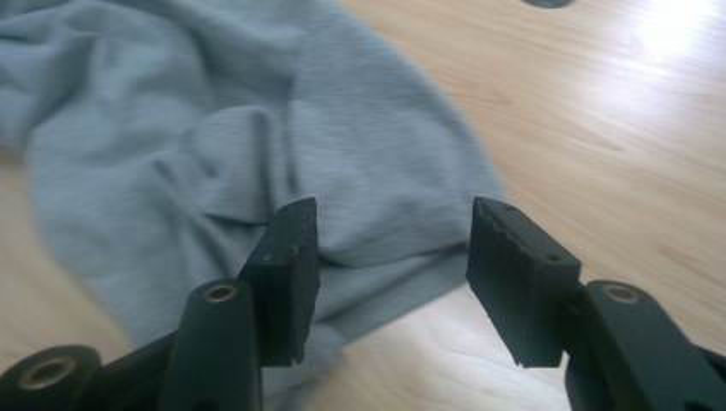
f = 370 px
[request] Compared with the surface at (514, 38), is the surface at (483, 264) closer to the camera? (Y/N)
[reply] Y
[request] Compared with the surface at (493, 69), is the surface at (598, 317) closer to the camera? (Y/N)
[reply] Y
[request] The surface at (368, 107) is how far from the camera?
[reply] 20.8 cm
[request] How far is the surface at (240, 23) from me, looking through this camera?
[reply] 23.1 cm
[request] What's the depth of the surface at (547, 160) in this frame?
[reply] 22.3 cm
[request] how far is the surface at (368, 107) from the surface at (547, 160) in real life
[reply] 11.2 cm
